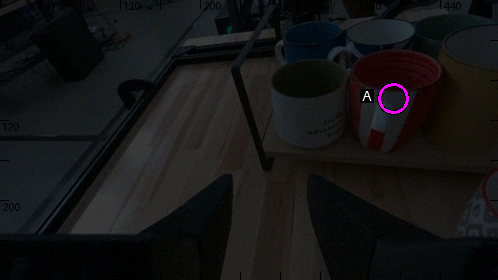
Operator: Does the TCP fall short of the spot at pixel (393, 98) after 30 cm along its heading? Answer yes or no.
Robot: no
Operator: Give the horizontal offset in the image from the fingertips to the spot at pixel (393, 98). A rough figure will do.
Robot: That's 13 cm right.
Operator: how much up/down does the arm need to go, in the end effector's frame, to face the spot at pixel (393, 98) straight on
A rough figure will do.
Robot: Looks like 1 cm up.
